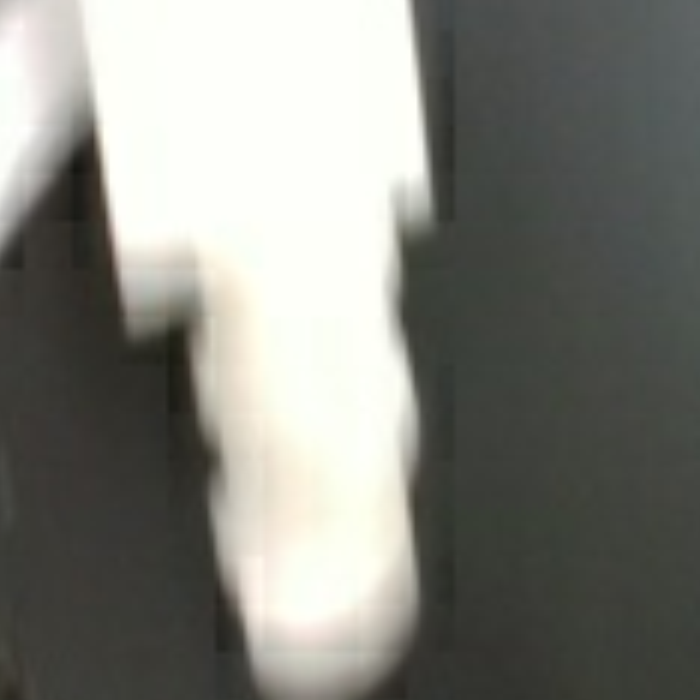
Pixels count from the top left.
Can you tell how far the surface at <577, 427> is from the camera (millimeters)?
123 millimeters

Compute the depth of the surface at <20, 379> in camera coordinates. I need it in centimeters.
12.0 centimeters

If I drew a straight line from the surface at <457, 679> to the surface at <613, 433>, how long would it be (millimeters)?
27 millimeters

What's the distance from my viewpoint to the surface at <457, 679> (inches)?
5.0 inches

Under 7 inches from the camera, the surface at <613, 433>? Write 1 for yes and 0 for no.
1

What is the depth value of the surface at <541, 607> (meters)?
0.126 meters

